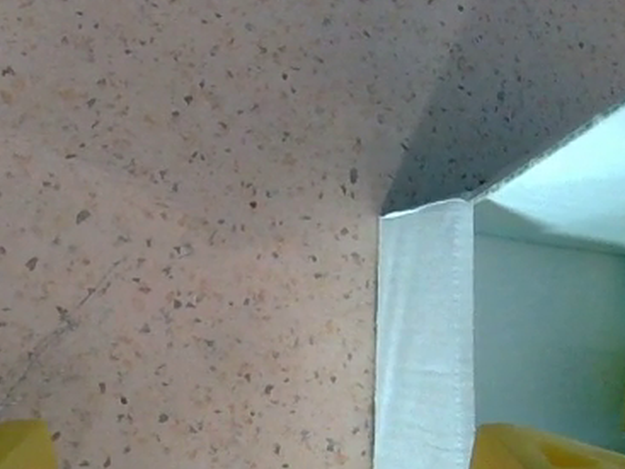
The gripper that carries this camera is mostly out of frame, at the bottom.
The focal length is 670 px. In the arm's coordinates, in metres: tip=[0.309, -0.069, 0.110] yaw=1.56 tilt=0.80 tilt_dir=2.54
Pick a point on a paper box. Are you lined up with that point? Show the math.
Paper box: at (521, 290)
Going straight down, the gripper lands at: (80, 392)
Gap right in the picture ≈ 0.172 m
Gap up in the picture ≈ 0.032 m
Picture right, in the arm's axes = (cos(yaw), sin(yaw)) = (cos(1.56), sin(1.56)) = (0.011, 1.000)
Picture up, in the arm's axes = (-sin(yaw), cos(yaw)) = (-1.000, 0.011)
Move = gap right * picture right + gap up * picture up = 0.172 * (0.011, 1.000) + 0.032 * (-1.000, 0.011) = (-0.030, 0.172) m
New position = tip + move = (0.309, -0.069) + (-0.030, 0.172) = (0.279, 0.103) m
Length of the move = sqrt((-0.030)^2 + 0.172^2) = 0.175 m
Lined up (within 0.02 m)? 0.175 >= 0.02, so no
